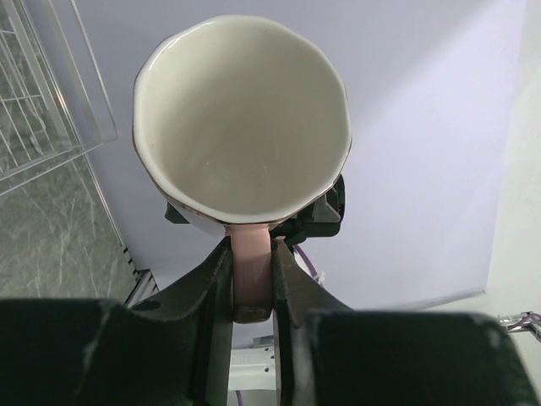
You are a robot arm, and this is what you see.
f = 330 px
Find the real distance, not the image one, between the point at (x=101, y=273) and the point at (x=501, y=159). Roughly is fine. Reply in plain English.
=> In the real scene, the point at (x=101, y=273) and the point at (x=501, y=159) are separated by 35 inches, point to point.
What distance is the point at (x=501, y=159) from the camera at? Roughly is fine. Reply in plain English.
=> In camera coordinates, the point at (x=501, y=159) has a depth of 29 inches.
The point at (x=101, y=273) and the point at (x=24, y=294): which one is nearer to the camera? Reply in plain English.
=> Measured from the camera, the closer of the point at (x=101, y=273) and the point at (x=24, y=294) is the point at (x=24, y=294).
